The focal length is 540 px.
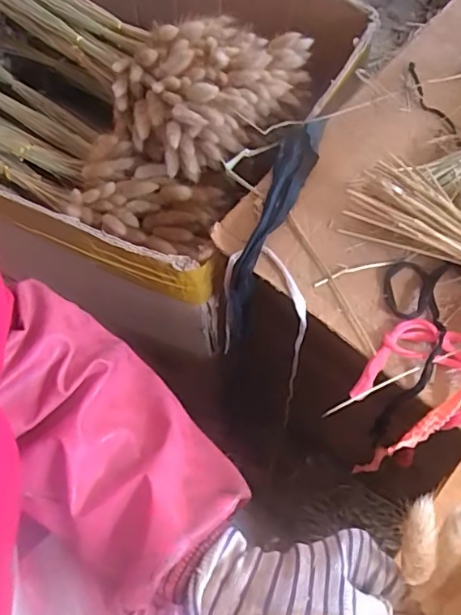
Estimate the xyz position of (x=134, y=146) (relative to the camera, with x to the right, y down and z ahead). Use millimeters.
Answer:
(-97, -165, 549)

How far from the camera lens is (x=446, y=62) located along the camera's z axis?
51.8 centimetres

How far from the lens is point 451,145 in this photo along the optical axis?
0.469 metres

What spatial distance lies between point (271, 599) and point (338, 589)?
0.036 meters

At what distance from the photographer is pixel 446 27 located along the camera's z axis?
556 mm

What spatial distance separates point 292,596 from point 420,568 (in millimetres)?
69

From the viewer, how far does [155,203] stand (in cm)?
54.5

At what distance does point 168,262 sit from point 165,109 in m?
0.160

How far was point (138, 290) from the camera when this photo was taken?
53.1 centimetres

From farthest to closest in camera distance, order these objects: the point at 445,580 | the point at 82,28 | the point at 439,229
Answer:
the point at 82,28 → the point at 439,229 → the point at 445,580

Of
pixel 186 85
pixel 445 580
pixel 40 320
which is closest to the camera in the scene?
pixel 445 580

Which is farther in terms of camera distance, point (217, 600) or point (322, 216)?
point (322, 216)

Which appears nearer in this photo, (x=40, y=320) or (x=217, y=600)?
(x=217, y=600)

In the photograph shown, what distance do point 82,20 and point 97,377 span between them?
0.481 metres

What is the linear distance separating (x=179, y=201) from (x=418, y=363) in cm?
28.3

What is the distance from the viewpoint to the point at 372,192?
1.365 ft

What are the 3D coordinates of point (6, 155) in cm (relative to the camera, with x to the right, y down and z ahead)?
(-24.9, -16.9, 60.8)

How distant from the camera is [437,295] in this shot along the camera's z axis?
16.25 inches

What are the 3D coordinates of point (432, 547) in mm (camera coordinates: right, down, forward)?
(107, 126, 282)

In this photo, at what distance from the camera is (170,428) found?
34.9 cm

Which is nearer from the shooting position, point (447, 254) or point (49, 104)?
point (447, 254)

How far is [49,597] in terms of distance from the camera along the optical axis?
322 millimetres

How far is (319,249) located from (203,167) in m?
0.171
